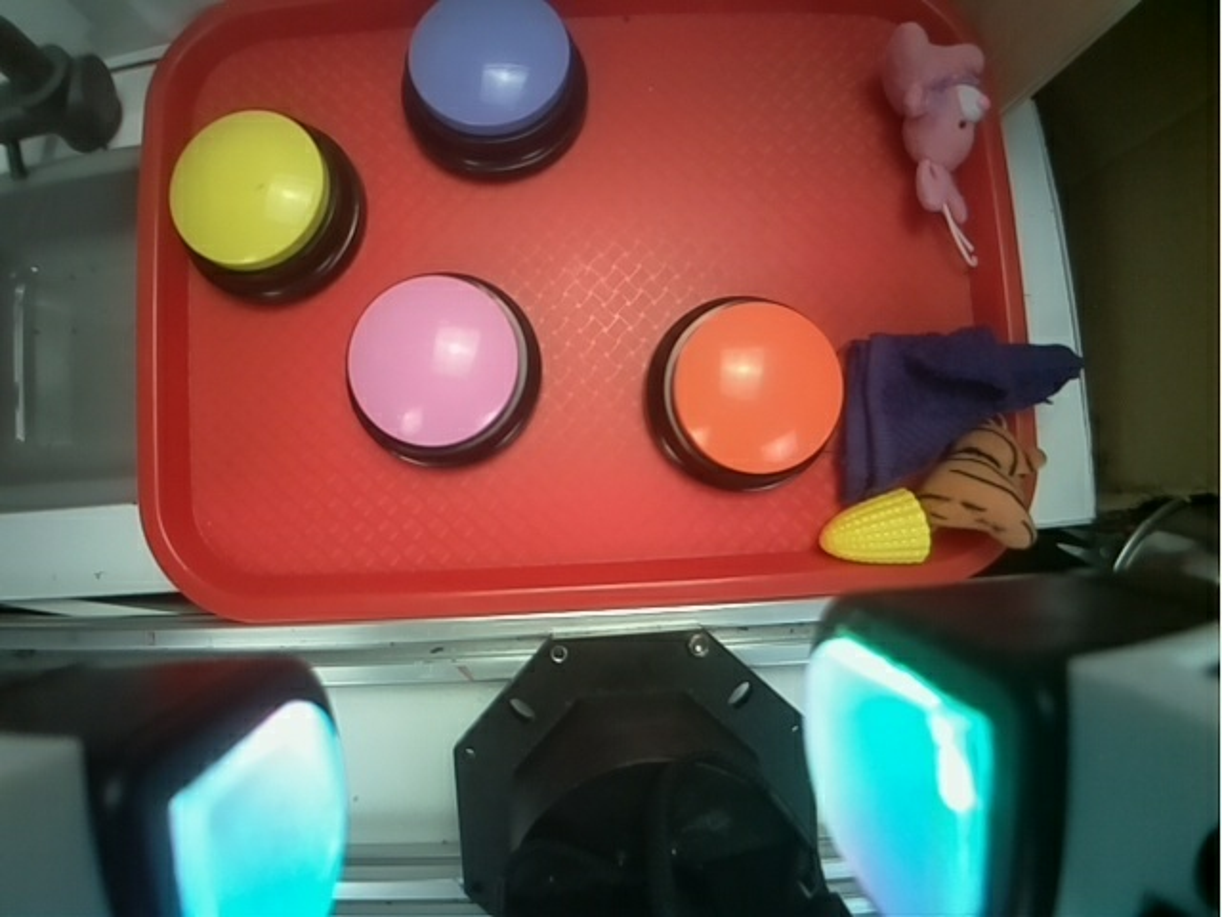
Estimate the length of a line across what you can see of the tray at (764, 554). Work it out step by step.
Real span ≈ 41.5 cm
Edge pixels: (140, 311), (1022, 311)
Apparent span = 1022 − 140 = 882 px
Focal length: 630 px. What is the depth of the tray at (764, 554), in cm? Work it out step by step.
Depth = focal length × real span / apparent span = 630 × 41.5 / 882 = 29.6 cm
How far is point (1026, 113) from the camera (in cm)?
30.9
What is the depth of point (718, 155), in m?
0.30
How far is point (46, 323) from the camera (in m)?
0.29
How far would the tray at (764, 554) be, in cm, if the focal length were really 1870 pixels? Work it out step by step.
Depth = focal length × real span / apparent span = 1870 × 41.5 / 882 = 88.0 cm
